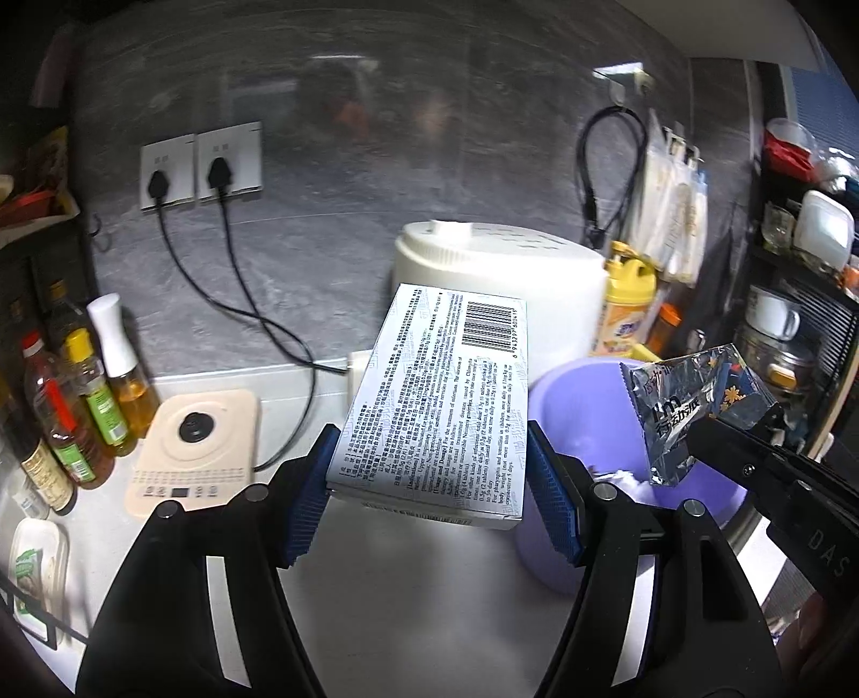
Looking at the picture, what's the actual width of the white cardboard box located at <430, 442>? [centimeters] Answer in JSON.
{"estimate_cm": 5.9}

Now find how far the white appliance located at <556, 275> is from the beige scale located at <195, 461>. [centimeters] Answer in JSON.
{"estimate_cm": 42.5}

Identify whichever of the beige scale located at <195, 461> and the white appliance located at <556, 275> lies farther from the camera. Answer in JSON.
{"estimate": "beige scale"}

